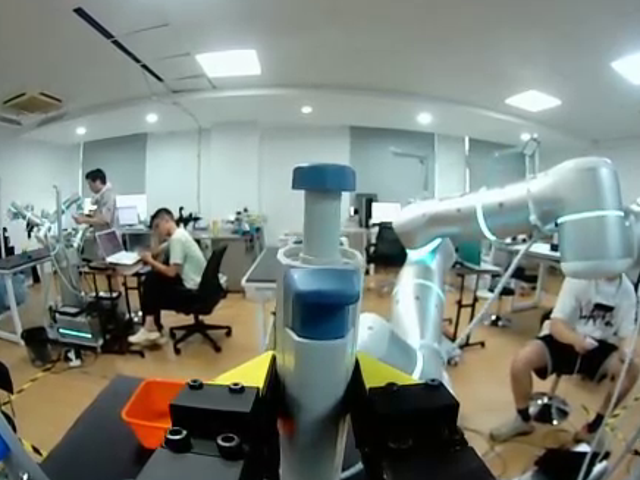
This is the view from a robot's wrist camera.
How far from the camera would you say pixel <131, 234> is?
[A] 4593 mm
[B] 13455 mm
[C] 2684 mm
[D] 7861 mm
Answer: A
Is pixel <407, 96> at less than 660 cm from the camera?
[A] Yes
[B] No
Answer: A
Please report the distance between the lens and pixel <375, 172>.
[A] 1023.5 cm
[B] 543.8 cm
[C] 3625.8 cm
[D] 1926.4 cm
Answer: B
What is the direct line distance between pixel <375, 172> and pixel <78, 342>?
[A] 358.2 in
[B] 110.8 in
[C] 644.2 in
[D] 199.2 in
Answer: D
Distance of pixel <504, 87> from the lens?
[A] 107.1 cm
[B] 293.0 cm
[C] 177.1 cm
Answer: B
